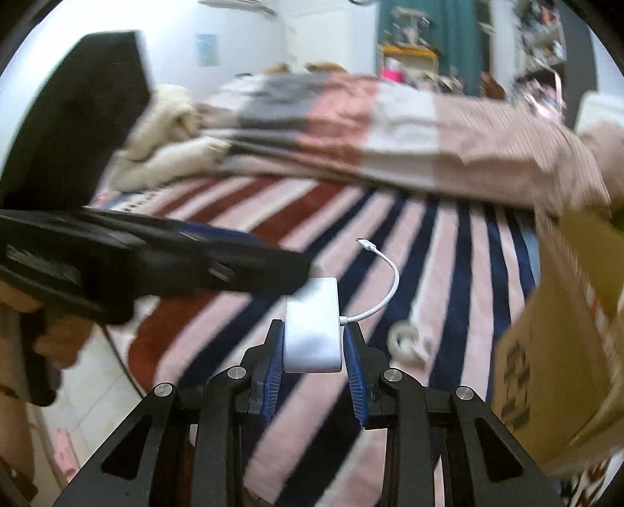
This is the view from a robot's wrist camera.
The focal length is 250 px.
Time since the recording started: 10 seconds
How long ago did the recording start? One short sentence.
The recording started 10 seconds ago.
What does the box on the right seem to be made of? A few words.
Brown cardboard
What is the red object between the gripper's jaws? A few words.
It's white, not red: a small box with a cable.
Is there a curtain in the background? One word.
Yes
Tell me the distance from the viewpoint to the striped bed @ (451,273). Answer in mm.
301 mm.
